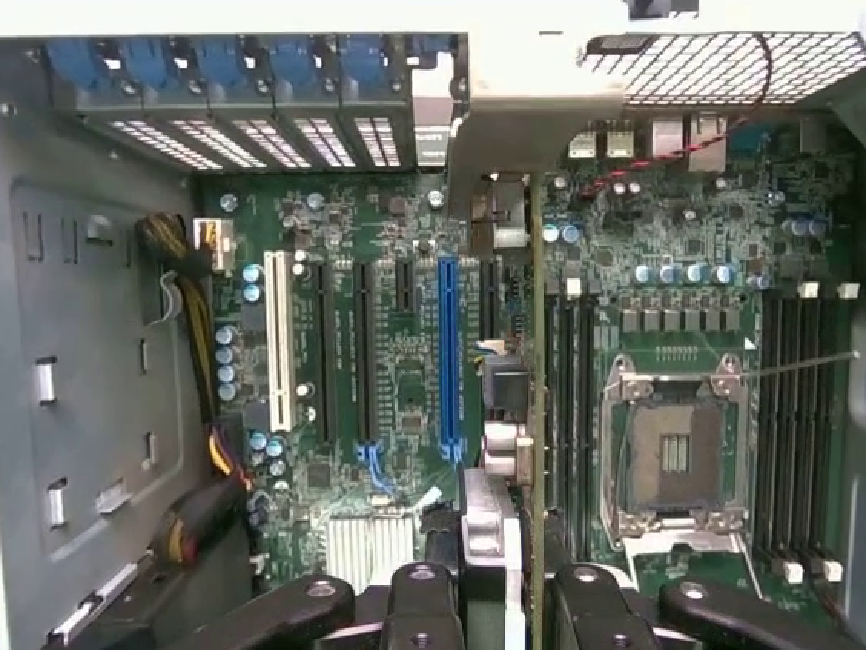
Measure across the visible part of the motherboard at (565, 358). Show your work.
True span: about 31.8 cm
Edge pixels: (218, 345), (844, 370)
Apparent span = sqrt((844 - 218)^2 + (370 - 345)^2) = 626 px
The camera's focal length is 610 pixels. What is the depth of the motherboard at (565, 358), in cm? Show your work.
Depth = focal length * true span / apparent span = 610 * 31.8 / 626 = 31.0 cm
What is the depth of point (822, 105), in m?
0.26
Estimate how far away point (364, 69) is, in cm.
17.6
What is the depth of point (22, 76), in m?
0.17
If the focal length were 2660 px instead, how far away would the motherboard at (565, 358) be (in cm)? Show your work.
Depth = focal length * true span / apparent span = 2660 * 31.8 / 626 = 135.1 cm
